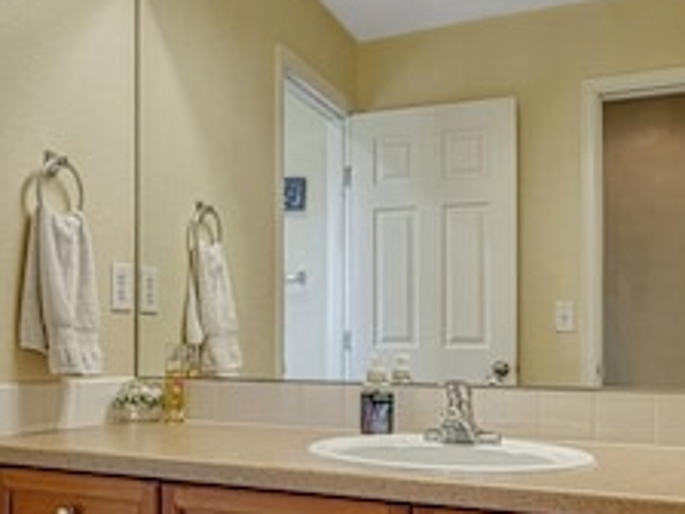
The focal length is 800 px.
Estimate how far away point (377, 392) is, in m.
1.735
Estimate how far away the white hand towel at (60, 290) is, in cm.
174.0
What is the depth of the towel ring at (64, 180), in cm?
182.8
